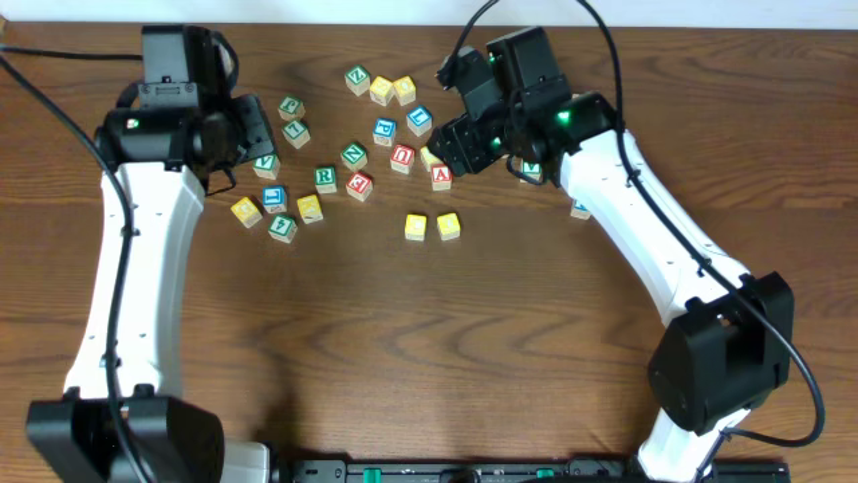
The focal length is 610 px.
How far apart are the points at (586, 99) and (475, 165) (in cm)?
17.9
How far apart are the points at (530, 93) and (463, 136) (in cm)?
12.2
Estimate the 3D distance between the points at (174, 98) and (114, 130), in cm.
6.9
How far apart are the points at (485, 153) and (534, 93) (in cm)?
13.3
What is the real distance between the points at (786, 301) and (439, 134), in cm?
40.7
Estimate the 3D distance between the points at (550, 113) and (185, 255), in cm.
34.2
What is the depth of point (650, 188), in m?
0.511
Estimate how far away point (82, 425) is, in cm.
43.4
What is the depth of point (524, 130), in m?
0.589
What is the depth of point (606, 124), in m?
0.553
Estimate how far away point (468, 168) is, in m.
0.719
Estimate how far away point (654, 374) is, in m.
0.518
